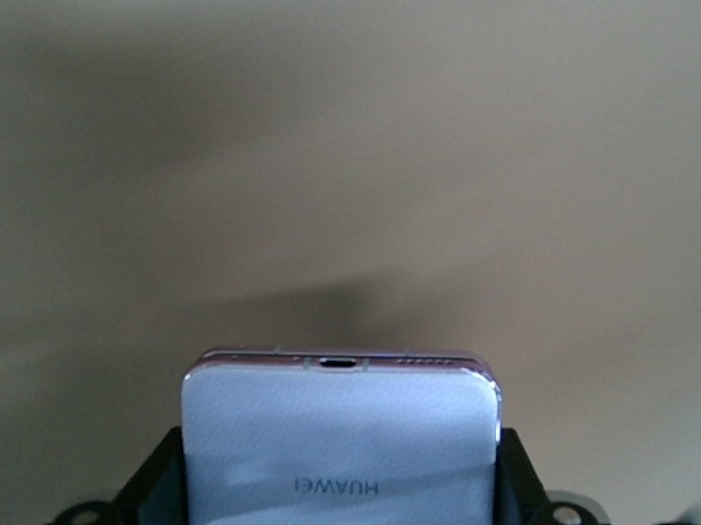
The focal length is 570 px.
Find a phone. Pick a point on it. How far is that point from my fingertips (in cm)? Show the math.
Where the fingertips would meet: pixel (342, 447), depth ≈ 16.4 cm
Phone: pixel (339, 464), depth ≈ 13.5 cm
Ahead = object depth - fingertip depth = 13.5 - 16.4 = -2.9 cm
Right of the fingertips ≈ 0.1 cm
Down from the fingertips ≈ -0.7 cm
Total distance = sqrt(ahead^2 + right^2 + down^2) = sqrt((-2.9)^2 + 0.1^2 + (-0.7)^2) = 3.0 cm
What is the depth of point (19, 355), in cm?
16.4
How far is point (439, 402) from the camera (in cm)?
13.4
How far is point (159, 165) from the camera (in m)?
0.16
